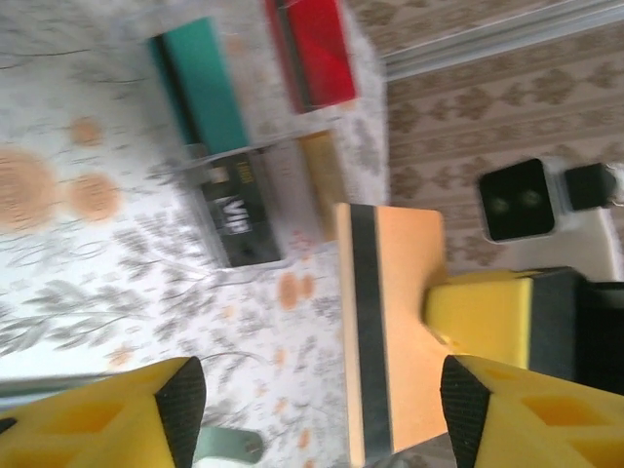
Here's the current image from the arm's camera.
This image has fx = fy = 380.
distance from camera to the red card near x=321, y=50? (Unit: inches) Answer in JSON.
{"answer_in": 11.1}

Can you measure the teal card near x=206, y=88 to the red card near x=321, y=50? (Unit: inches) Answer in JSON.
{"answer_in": 3.6}

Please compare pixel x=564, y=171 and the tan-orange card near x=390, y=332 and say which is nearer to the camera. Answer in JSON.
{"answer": "tan-orange card near x=390, y=332"}

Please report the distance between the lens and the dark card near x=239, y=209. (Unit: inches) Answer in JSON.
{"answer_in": 11.2}

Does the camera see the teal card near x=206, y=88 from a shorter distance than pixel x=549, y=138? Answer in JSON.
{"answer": true}

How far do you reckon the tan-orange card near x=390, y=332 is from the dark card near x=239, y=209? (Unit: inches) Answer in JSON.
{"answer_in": 7.1}

